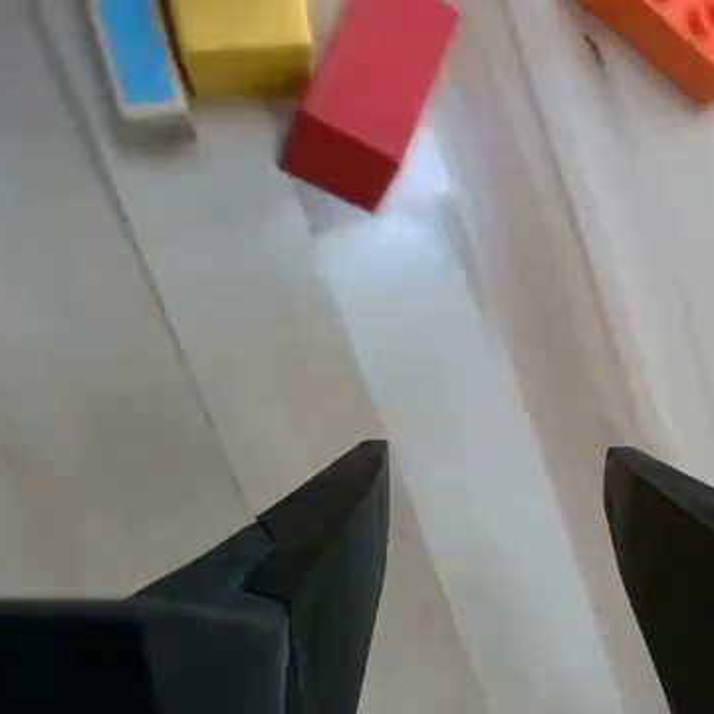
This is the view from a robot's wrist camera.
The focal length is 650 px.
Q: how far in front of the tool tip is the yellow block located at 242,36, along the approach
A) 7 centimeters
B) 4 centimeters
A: A)
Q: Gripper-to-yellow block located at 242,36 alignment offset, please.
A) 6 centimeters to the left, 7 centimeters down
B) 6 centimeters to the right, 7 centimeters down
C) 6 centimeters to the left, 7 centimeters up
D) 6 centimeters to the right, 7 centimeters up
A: C)
